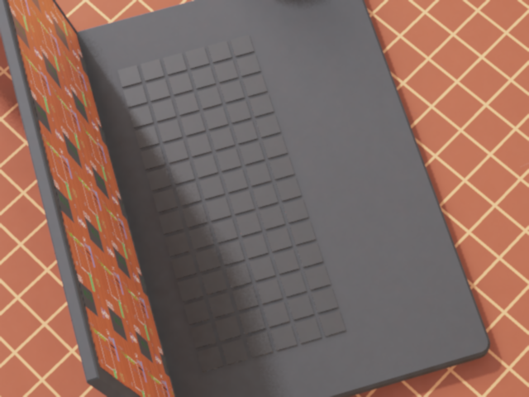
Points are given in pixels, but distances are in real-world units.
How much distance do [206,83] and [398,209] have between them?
0.187 meters

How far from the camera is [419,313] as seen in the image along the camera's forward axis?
3.348ft

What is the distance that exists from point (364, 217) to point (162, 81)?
0.199 meters

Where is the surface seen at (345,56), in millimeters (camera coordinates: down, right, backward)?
(-115, 66, -1105)

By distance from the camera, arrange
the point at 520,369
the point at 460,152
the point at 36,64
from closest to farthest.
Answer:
1. the point at 36,64
2. the point at 520,369
3. the point at 460,152

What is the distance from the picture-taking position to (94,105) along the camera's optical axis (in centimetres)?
108.2

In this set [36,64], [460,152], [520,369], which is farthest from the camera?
[460,152]

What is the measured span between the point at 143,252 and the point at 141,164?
0.074 metres

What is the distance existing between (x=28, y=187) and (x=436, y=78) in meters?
0.340

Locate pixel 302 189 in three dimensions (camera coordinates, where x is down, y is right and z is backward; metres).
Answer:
(-0.007, 0.030, -1.062)

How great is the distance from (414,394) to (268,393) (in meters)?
0.109

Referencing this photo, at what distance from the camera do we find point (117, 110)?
1.093 m

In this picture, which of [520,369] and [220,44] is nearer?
[520,369]

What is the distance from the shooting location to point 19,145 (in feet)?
3.600

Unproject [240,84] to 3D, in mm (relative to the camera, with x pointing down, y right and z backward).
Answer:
(-92, -20, -1097)

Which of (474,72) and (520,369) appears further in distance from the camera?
(474,72)

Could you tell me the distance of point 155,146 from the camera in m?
1.080

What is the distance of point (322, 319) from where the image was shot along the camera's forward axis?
1.020 metres

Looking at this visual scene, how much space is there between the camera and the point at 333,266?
103.7 cm

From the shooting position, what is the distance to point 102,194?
0.985 m

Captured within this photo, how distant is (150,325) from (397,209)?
0.694 feet

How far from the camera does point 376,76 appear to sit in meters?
1.098

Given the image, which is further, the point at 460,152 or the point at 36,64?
the point at 460,152
